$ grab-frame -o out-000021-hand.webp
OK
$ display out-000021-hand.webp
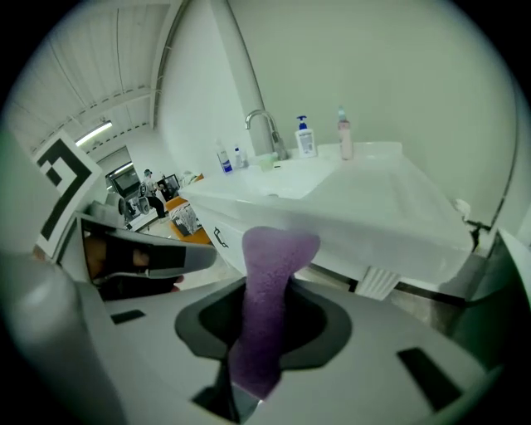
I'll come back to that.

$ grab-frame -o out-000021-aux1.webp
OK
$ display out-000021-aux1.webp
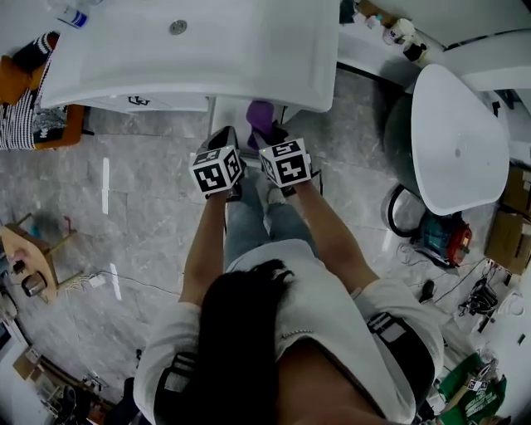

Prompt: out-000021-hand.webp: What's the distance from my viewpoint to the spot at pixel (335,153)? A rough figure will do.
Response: 44 cm

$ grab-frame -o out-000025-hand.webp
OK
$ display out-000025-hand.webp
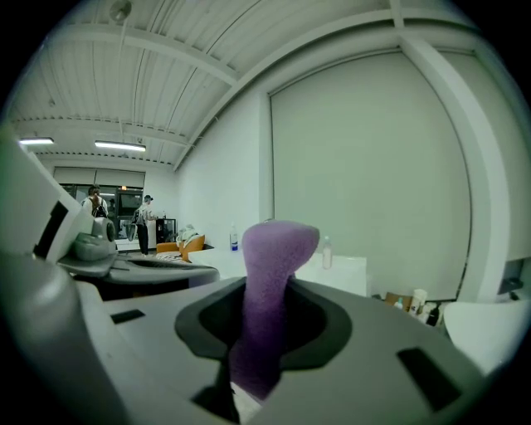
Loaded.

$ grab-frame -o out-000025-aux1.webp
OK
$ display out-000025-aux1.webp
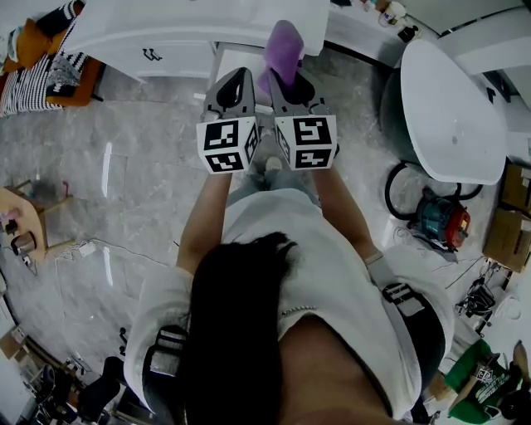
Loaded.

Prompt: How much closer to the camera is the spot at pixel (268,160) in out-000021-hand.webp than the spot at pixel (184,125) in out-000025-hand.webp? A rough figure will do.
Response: 131 cm

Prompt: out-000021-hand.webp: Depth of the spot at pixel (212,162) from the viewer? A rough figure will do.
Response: 122 cm

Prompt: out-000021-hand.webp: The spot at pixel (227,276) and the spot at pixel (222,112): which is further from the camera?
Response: The spot at pixel (227,276)

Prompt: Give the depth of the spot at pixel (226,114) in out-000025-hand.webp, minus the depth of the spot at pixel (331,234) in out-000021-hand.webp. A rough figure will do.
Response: 141 cm

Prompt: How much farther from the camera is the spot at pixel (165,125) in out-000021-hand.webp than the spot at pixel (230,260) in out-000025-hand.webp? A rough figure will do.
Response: 100 cm

